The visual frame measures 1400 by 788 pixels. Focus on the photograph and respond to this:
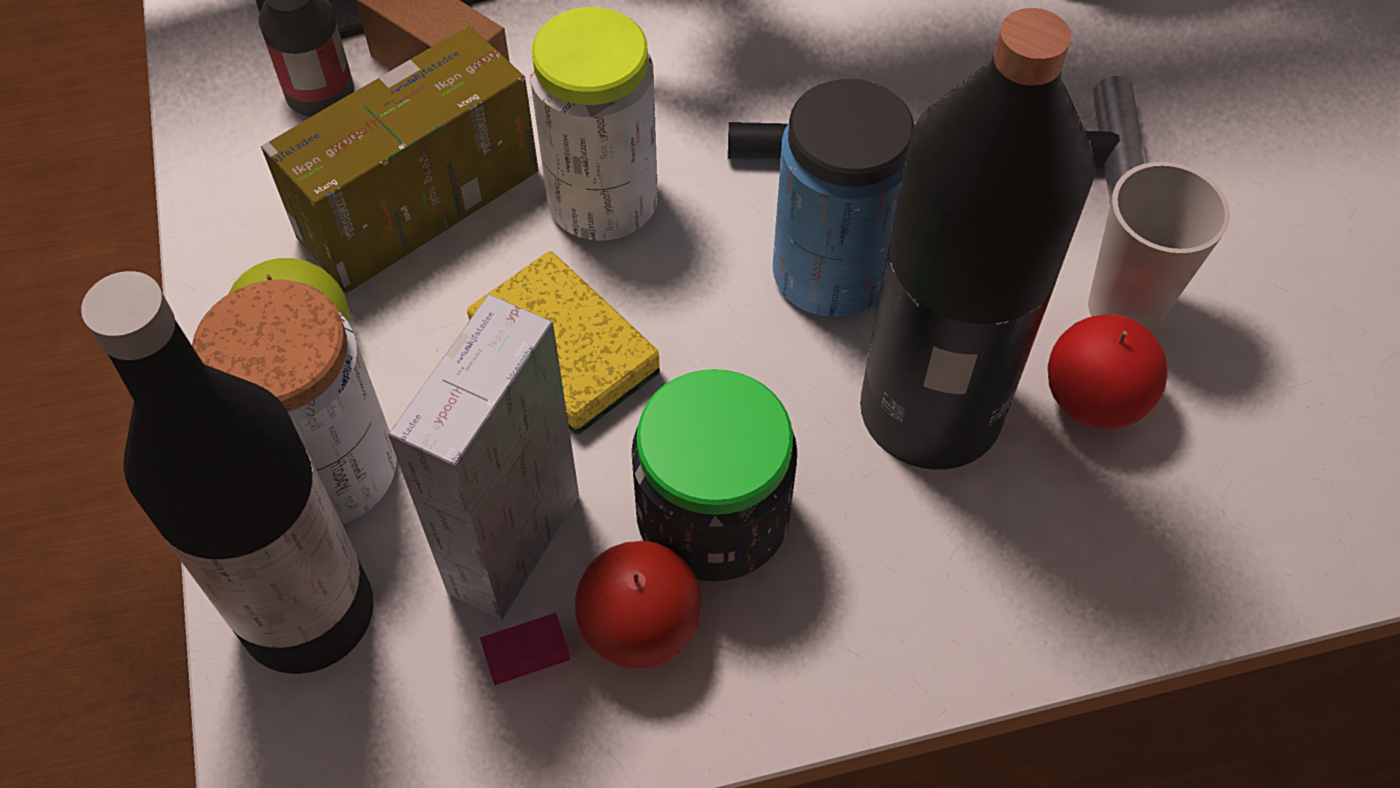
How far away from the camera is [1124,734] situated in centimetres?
145.0

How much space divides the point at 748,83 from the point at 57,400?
103.6 centimetres

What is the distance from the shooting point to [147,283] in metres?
0.549

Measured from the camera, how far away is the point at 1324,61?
3.355ft

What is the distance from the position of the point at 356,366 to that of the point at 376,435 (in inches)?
2.48

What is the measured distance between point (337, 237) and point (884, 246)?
1.091 feet

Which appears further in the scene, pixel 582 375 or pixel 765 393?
pixel 582 375

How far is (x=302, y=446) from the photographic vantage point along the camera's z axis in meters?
0.664

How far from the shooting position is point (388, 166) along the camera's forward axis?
859mm

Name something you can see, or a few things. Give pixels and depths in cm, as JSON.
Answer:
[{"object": "jar", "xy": [839, 195], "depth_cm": 79.9}]

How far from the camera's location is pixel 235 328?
730 millimetres

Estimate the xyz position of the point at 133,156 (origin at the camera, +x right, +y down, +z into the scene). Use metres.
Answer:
(-0.734, -0.308, 1.844)

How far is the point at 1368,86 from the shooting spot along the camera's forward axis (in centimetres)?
101.0

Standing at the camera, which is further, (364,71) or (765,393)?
(364,71)

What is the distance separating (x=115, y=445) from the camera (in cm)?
162.2

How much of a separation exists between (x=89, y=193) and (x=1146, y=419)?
1.437 meters

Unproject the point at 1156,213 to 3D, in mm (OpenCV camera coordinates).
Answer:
(279, -110, 869)

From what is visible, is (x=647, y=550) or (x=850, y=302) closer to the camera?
(x=647, y=550)
